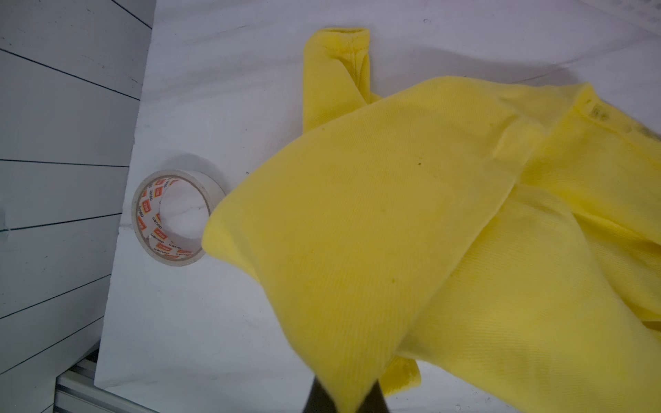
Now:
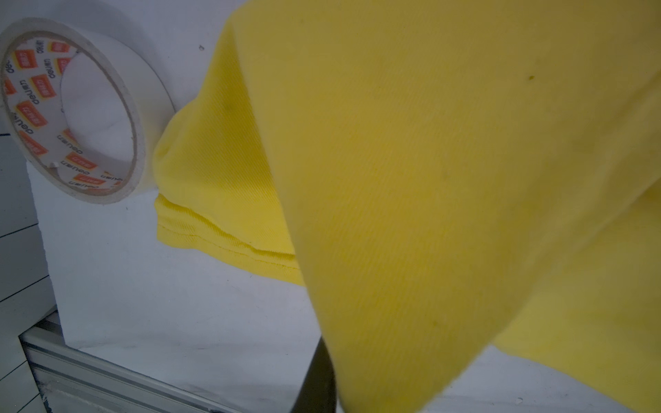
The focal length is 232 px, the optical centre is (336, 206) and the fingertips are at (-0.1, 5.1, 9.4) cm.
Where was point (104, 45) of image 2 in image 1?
[193, 174]
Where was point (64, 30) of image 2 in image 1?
[175, 172]
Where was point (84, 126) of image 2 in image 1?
[167, 212]
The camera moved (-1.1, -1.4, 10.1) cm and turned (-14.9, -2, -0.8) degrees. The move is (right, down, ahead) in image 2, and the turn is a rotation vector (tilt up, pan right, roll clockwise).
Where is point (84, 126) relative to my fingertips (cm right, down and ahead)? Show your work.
Match in image 1: (167, 212)
Lens distortion: small
Corrected for the turn = (167, 212) rotated by (14.9, 2, 0.8) degrees = (175, 149)
Disparity in x = 175 − 84 = 91 px
Pixels from centre = 175 − 336 = -161 px
Depth = (focal length × move right − pixels from centre × move ahead) ÷ disparity = (232 × (-1.1) − (-161) × 10.1) ÷ 91 = (-255.2 − (-1626.1)) ÷ 91 = 1370.9 ÷ 91 = 15.1 cm
Right of the camera ≈ -16.5 cm
Down from the camera ≈ -4.9 cm
From the fingertips = (right, down, depth) − fingertips = (-16.5, -4.9, 15.1) − (-0.1, 5.1, 9.4) = (-16.4, -10.0, 5.7) cm
Between the fingers? no
